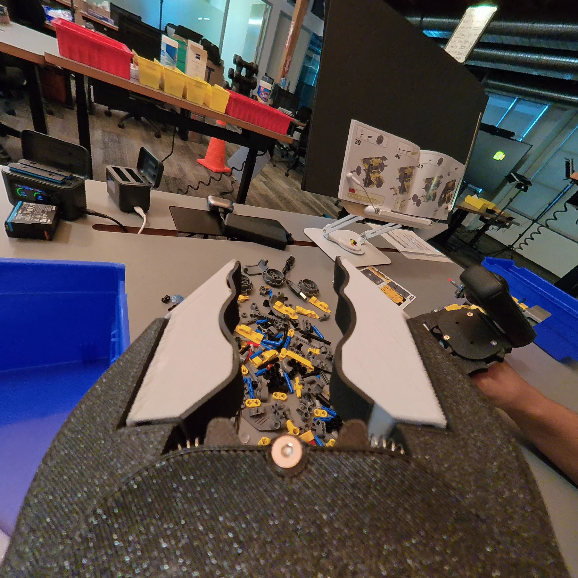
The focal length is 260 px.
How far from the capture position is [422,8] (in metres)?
4.66

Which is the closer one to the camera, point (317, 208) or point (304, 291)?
point (304, 291)

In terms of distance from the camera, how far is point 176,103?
129.7 cm

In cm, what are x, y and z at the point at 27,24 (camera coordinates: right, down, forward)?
(-172.0, -174.1, 170.7)

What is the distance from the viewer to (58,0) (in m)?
2.93

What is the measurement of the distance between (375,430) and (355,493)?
0.02 metres

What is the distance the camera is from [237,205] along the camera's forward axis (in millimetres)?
636

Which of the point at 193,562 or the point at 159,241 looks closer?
the point at 193,562

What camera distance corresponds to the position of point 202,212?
538 mm

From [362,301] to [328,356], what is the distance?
25.1 cm

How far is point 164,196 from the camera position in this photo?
1.753 feet

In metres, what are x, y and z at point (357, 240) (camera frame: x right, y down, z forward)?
(0.195, -0.139, 0.732)

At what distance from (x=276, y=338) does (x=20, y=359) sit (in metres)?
0.23

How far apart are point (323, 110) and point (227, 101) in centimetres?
135.3

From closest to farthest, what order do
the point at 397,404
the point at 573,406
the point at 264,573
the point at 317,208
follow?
1. the point at 264,573
2. the point at 397,404
3. the point at 573,406
4. the point at 317,208

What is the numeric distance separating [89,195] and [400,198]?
22.43 inches

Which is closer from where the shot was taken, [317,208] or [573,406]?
[573,406]

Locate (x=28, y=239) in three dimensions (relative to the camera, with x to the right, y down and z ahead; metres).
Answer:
(-0.320, -0.062, 0.320)

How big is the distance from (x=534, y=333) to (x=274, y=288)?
1.076 ft

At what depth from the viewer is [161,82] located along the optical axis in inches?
51.16

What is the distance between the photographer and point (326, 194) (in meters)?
0.45

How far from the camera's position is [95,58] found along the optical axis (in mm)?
1121

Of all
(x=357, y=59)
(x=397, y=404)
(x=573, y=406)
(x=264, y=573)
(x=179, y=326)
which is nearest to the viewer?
(x=264, y=573)
